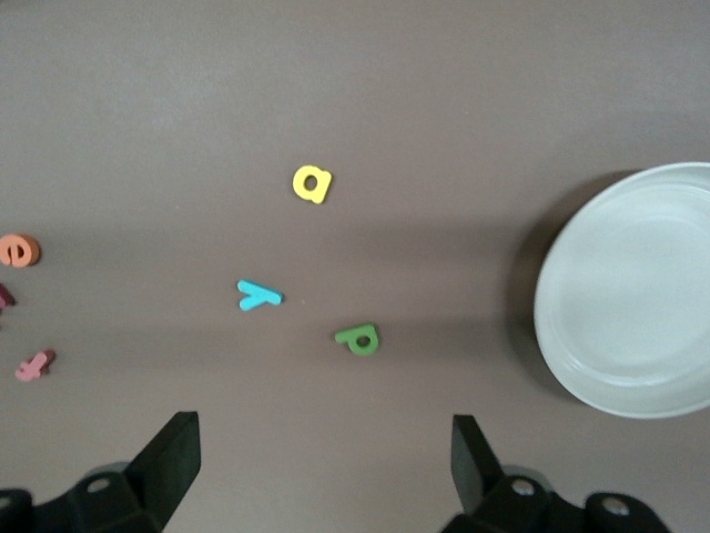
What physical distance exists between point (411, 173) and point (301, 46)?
11.8 centimetres

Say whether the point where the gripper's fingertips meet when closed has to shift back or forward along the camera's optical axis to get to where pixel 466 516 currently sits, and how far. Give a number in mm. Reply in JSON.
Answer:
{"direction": "back", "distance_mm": 75}

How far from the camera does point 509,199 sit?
0.32m

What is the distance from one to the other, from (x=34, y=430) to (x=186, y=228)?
0.771 ft

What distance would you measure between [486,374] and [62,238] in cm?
35.7

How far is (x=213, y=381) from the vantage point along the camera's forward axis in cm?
36.2

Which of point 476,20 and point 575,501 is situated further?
point 575,501

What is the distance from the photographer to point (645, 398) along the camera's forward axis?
0.35 m

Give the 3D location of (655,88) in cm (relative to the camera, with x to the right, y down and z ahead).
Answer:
(21.1, -12.8, 30.2)

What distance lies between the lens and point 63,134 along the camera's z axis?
1.027 feet

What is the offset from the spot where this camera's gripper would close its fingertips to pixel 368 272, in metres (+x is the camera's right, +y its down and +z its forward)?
(0.020, -0.056, 0.173)

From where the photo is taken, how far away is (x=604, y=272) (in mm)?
331

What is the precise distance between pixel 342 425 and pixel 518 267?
0.20 metres

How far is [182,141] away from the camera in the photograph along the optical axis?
1.029ft

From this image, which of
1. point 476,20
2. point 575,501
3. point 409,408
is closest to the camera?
point 476,20

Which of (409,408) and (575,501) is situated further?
(575,501)

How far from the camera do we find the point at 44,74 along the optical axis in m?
0.30

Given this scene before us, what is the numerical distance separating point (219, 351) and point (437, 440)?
20.3cm

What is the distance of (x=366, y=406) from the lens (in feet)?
1.20

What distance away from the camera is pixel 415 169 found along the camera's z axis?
1.041 ft

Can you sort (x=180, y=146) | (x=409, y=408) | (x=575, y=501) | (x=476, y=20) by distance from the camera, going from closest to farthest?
1. (x=476, y=20)
2. (x=180, y=146)
3. (x=409, y=408)
4. (x=575, y=501)

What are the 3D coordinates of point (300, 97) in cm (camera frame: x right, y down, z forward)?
(-4.1, -12.2, 30.5)

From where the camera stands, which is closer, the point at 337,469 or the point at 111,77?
the point at 111,77

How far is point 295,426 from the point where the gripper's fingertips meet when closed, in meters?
0.23

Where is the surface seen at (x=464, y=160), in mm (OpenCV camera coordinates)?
(78, -79, 315)

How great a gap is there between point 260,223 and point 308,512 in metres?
0.27

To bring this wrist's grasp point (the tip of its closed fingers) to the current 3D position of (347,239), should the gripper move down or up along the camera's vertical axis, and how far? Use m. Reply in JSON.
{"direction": "up", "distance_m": 0.082}
